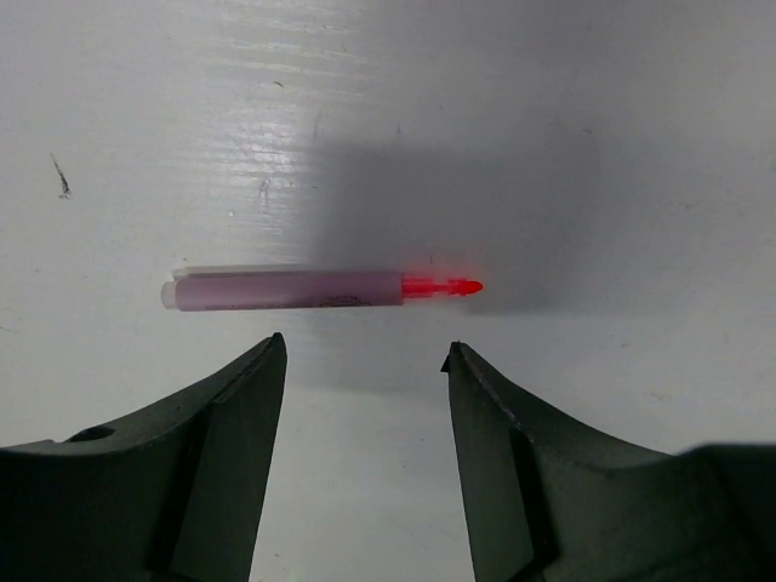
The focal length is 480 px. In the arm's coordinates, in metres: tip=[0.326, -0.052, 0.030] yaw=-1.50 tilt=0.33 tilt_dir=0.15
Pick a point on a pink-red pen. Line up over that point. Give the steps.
Pink-red pen: at (317, 290)
Going straight down, the gripper lands at: (371, 313)
Gap right in the picture ≈ -0.017 m
Gap up in the picture ≈ 0.013 m
Picture right, in the arm's axes = (cos(yaw), sin(yaw)) = (cos(-1.50), sin(-1.50)) = (0.071, -0.997)
Picture up, in the arm's axes = (-sin(yaw), cos(yaw)) = (0.997, 0.071)
Move = gap right · picture right + gap up · picture up = -0.017 · (0.071, -0.997) + 0.013 · (0.997, 0.071) = (0.012, 0.018) m
Goal = tip + move = (0.326, -0.052) + (0.012, 0.018) = (0.338, -0.034) m
Length of the move = √(0.012² + 0.018²) = 0.022 m
Lined up before the move (within 0.02 m)? 0.022 ≥ 0.02, so no
